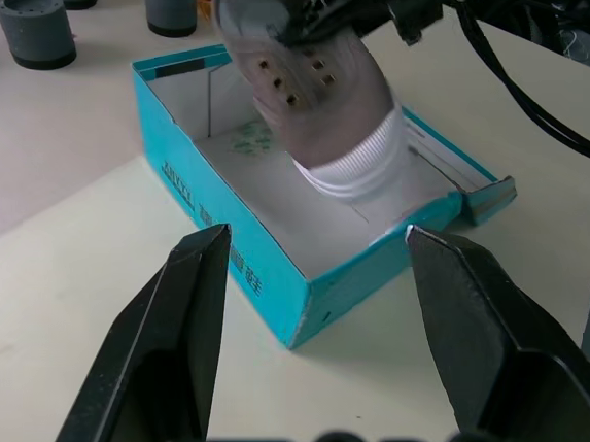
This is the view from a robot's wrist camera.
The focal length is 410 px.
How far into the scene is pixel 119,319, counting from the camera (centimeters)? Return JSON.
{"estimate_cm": 6.5}
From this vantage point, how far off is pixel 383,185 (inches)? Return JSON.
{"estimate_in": 8.6}
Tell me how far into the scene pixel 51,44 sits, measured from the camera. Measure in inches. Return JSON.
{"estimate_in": 14.6}
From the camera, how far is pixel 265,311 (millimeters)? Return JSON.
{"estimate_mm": 242}
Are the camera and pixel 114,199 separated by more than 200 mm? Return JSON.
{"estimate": true}
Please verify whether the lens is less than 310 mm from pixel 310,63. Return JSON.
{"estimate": true}
